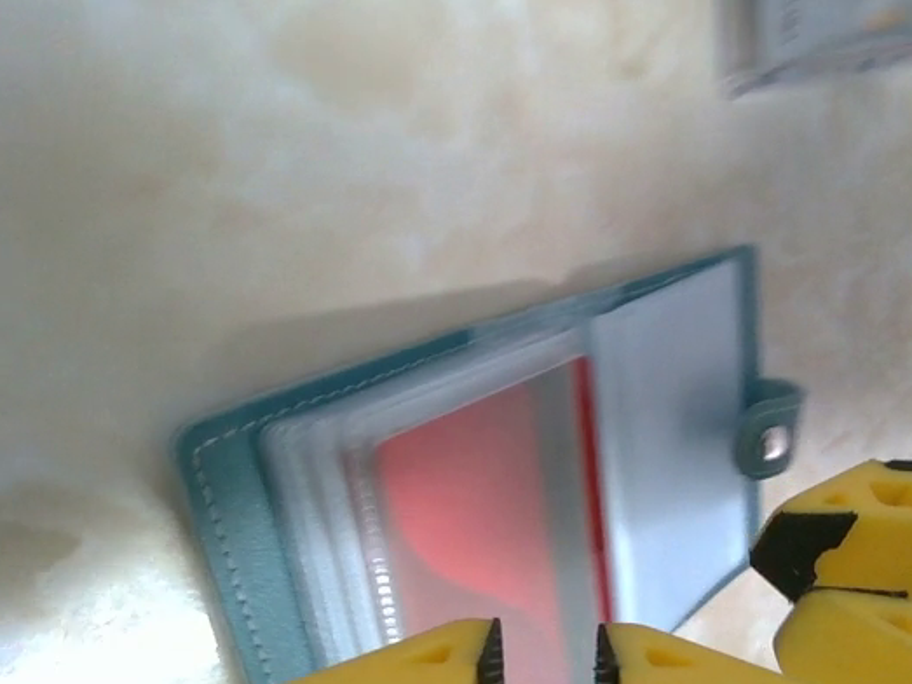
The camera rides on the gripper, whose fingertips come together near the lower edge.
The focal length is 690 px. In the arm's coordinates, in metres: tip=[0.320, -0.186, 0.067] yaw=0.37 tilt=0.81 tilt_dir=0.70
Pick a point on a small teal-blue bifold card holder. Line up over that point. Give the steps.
Small teal-blue bifold card holder: at (227, 505)
Going straight down, the gripper lands at: (405, 569)
Gap right in the image ≈ -0.025 m
Gap up in the image ≈ 0.015 m
Image right, in the arm's axes = (cos(yaw), sin(yaw)) = (cos(0.37), sin(0.37)) = (0.932, 0.362)
Image up, in the arm's axes = (-sin(yaw), cos(yaw)) = (-0.362, 0.932)
Move = gap right × image right + gap up × image up = -0.025 × (0.932, 0.362) + 0.015 × (-0.362, 0.932) = (-0.029, 0.005) m
Target = tip + move = (0.320, -0.186) + (-0.029, 0.005) = (0.291, -0.181) m
Distance to move = √((-0.029)² + 0.005²) = 0.029 m
Lined up before the move (within 0.02 m)? 0.029 ≥ 0.02, so no
